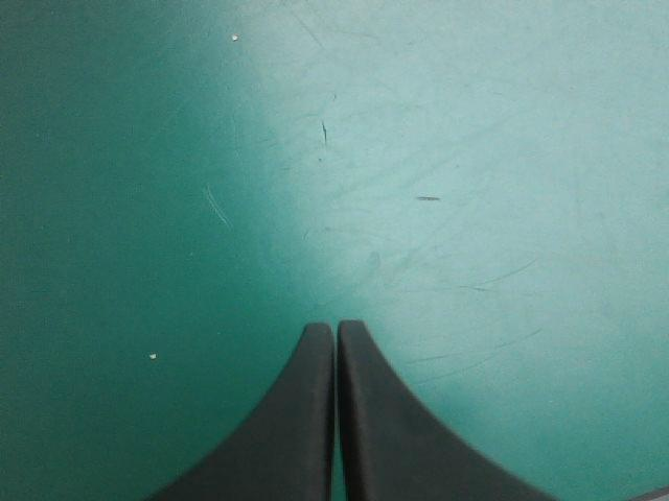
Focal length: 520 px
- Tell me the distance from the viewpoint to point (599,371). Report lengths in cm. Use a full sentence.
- Measured from the camera, point (599,371) is 19.6 centimetres away.
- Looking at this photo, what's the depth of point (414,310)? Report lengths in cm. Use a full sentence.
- Point (414,310) is at a depth of 20.2 centimetres.
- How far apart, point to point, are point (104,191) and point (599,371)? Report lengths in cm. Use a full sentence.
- Measured point to point, point (104,191) and point (599,371) are 20.7 centimetres apart.
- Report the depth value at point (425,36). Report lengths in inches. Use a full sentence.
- Relative to the camera, point (425,36) sits at a depth of 8.7 inches.
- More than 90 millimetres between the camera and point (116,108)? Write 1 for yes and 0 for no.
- 1
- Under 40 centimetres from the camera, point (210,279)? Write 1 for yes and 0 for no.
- 1
